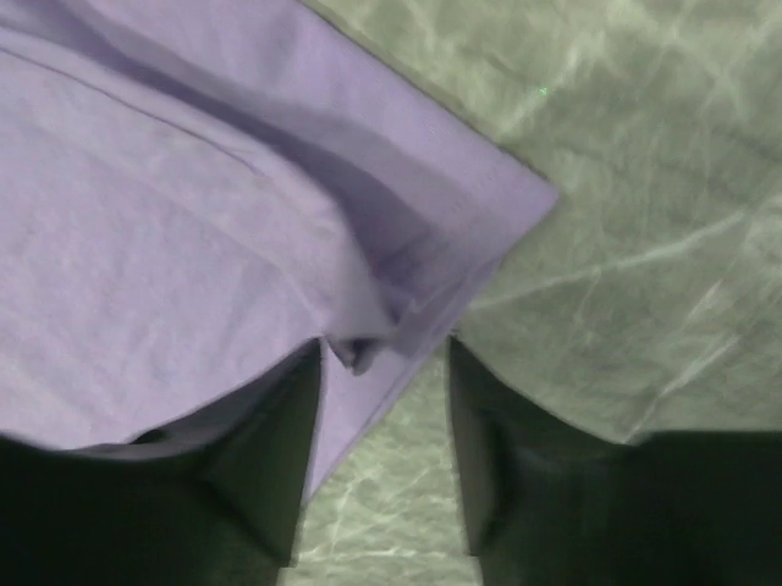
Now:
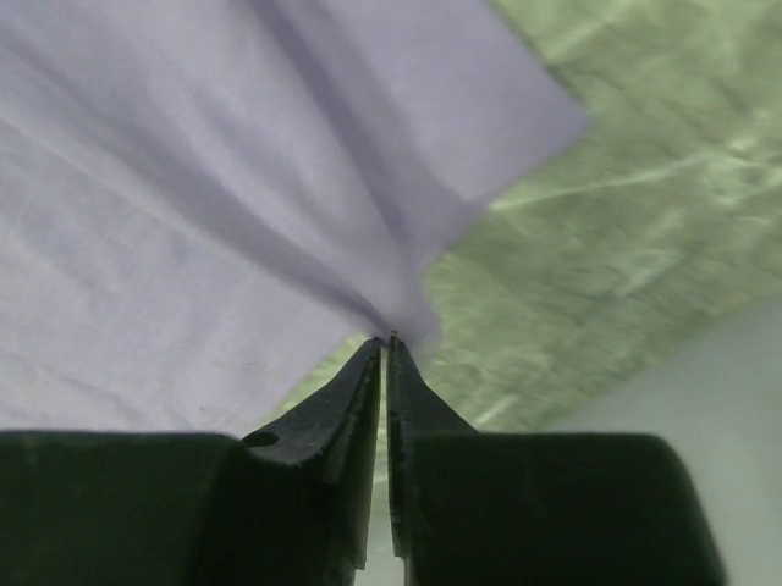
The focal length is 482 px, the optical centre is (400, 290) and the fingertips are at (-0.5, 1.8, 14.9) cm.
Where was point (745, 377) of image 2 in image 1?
out of view
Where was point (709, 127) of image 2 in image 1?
[731, 184]
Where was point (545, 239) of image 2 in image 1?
[551, 336]
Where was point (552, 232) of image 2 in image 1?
[558, 327]
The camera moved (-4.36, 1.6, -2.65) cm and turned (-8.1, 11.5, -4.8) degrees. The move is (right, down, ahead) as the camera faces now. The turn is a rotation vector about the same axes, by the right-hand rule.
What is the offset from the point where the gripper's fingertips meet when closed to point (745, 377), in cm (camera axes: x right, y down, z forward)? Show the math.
In image 1: out of view, so can't triangulate
Estimated depth: about 23.4 cm
Right of the camera: about 17.0 cm
Down from the camera: about 4.3 cm
From the fingertips = (right, down, depth) - fingertips = (17.0, 4.3, 23.4) - (-0.5, 1.8, 14.9) = (17.5, 2.5, 8.5) cm
Between the fingers? no
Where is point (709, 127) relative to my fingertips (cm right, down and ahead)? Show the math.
In image 1: (731, 184)
Lens distortion: small
Corrected for the turn = (731, 184) rotated by (8.1, -11.5, 4.8) degrees = (623, 148)
Shift in x = 623 - 709 = -86 px
Pixels from centre = 623 - 400 = 223 px
Depth = (focal length * move right - pixels from centre * move ahead) / shift = (482 * (-4.36) - 223 * (-2.65)) / (-86) = (-2101.52 - (-590.95)) / (-86) = -1510.57 / (-86) = 17.6 cm
Right of the camera = (x - centre x) * depth / focal length = (709 - 400) * 17.6 / 482 = 11.3 cm
Down from the camera = (y - centre y) * depth / focal length = (127 - 290) * 17.6 / 482 = -6.0 cm
From the fingertips = (right, down, depth) - fingertips = (11.3, -6.0, 17.6) - (-0.5, 1.8, 14.9) = (11.8, -7.8, 2.7) cm
Between the fingers? no
